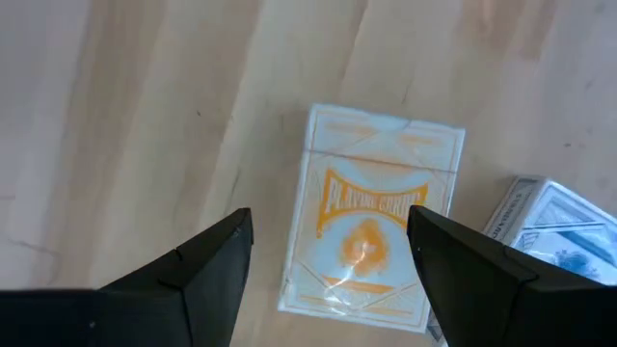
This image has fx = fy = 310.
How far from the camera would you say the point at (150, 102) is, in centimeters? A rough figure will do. 15
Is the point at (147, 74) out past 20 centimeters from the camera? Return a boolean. False
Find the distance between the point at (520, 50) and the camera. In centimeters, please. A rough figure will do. 15
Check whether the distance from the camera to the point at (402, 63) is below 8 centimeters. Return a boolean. False
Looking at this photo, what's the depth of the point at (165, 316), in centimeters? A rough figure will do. 5
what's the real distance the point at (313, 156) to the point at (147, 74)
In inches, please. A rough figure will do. 4
